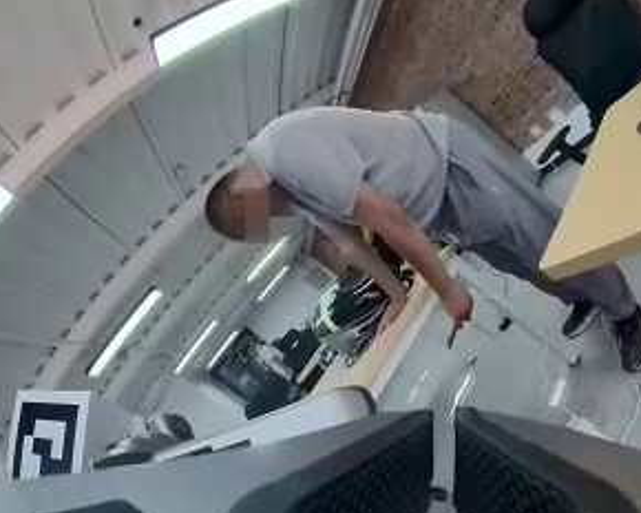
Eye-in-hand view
> is the point at (219,266) more distant from the lens than the point at (365,133)
(Y/N)
Y.
> Who is nearer to the camera, the point at (295,290) or the point at (197,71)?
The point at (197,71).
> Estimate how far from the lens the point at (511,32) is.
226 centimetres.
> What is the Euclidean distance between the point at (365,133) and the point at (197,71)?
231 centimetres.
> How far from the point at (478,1) is the point at (288,60)?
198 centimetres.
